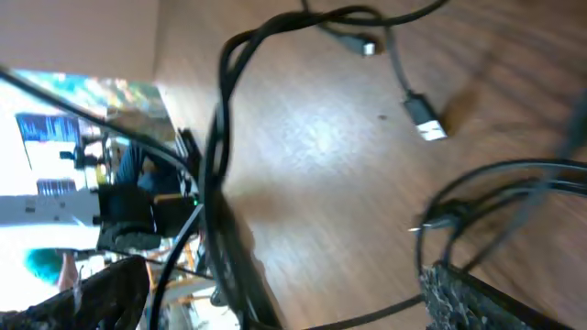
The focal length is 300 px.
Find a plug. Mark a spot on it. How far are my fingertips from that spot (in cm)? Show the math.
Where the fingertips would meet: at (290, 273), depth ~ 9.5 cm
Plug: at (418, 106), depth ~ 18.3 cm
Forward = object depth - fingertip depth = 18.3 - 9.5 = 8.8 cm
Right of the fingertips ~ 7.9 cm
Down from the fingertips ~ -7.0 cm
Distance = sqrt(forward**2 + right**2 + down**2) = sqrt(8.8**2 + 7.9**2 + (-7.0)**2) = 13.7 cm
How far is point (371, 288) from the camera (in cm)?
23.0
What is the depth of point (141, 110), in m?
2.427
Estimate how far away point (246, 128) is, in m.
0.389
